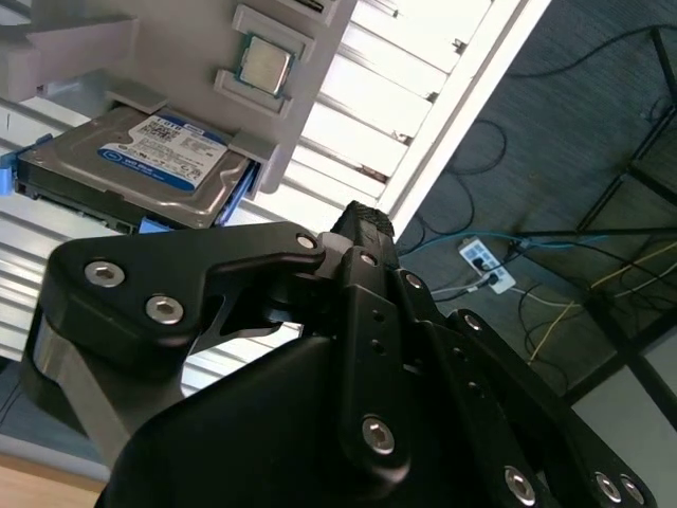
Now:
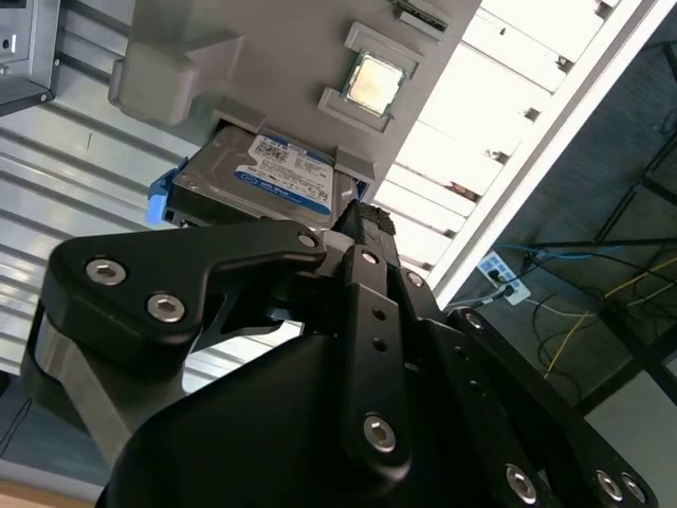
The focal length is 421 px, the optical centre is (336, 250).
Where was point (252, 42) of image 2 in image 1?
[147, 25]
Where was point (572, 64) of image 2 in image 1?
[466, 45]
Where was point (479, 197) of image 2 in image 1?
[388, 178]
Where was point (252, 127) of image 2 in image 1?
[145, 108]
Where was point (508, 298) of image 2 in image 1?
[493, 287]
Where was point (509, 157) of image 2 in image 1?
[413, 139]
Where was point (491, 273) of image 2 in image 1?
[475, 261]
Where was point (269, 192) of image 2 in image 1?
[130, 168]
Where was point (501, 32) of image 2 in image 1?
[394, 14]
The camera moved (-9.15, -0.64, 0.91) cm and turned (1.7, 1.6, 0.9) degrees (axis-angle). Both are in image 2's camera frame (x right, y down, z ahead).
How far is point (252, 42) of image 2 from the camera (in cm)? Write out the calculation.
Same point in image 1: (147, 25)
Lens distortion: small
With the camera's turn undone = (147, 25) rotated by (-1.7, -1.6, -0.9) degrees = (132, 41)
Parallax in x = 132 - 252 = -120 px
Pixels from centre = 132 - 336 = -204 px
Depth = (focal length · move right - pixels from centre · move ahead) / parallax = (421 · (-9.15) - (-204) · 0.91) / (-120) = (-3852.15 - (-185.64)) / (-120) = -3666.51 / (-120) = 30.6 cm
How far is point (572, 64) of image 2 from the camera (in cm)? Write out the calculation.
Same point in image 1: (466, 45)
Lens distortion: small
With the camera's turn undone = (466, 45) rotated by (-1.7, -1.6, -0.9) degrees = (448, 60)
Parallax in x = 448 - 572 = -124 px
Pixels from centre = 448 - 336 = 112 px
Depth = (focal length · move right - pixels from centre · move ahead) / parallax = (421 · (-9.15) - 112 · 0.91) / (-124) = (-3852.15 - 101.92) / (-124) = -3954.07 / (-124) = 31.9 cm
